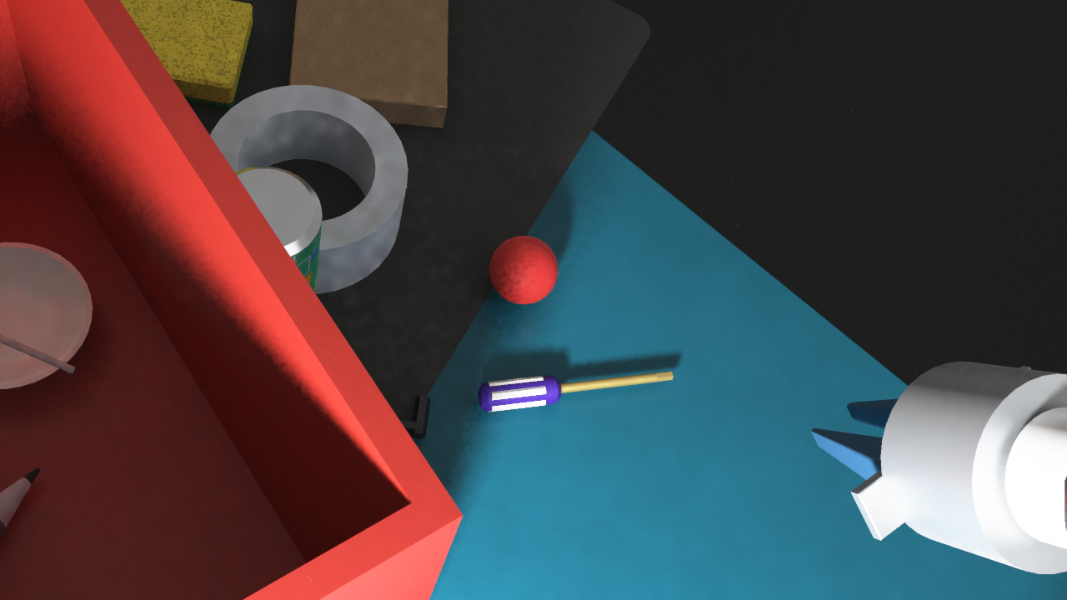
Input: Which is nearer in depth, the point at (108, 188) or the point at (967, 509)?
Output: the point at (967, 509)
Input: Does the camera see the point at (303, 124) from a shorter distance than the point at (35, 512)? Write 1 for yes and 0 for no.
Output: 0
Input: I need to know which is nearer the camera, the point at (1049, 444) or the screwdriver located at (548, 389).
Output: the point at (1049, 444)
